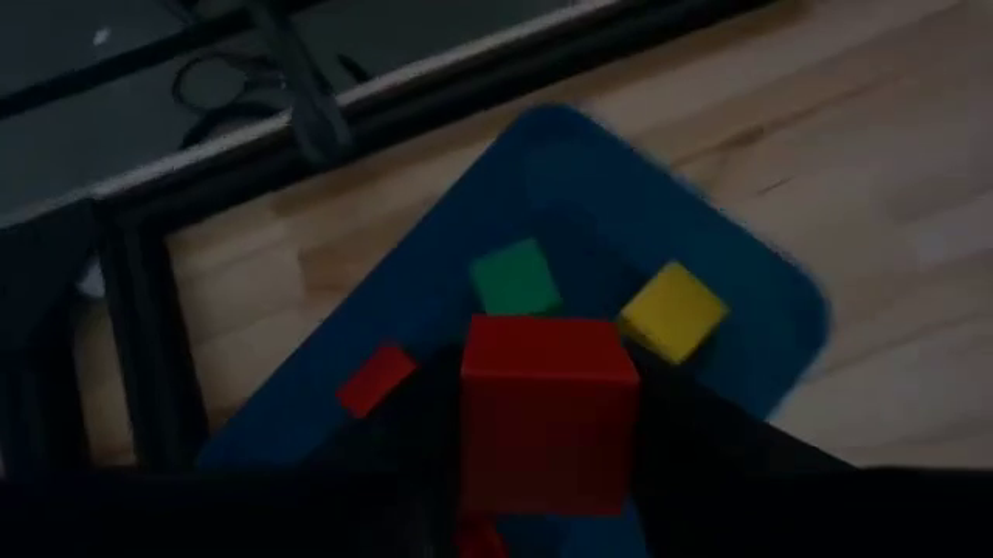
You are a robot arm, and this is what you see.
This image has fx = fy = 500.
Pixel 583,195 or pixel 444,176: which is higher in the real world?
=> Pixel 583,195.
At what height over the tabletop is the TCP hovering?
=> Roughly 11.4 cm.
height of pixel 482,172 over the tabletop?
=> Roughly 6.2 cm.
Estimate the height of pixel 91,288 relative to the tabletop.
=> Roughly 2.2 cm.
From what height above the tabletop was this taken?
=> Roughly 22.6 cm.
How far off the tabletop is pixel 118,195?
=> Roughly 1.9 cm.
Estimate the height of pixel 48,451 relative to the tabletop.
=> Roughly 1.7 cm.
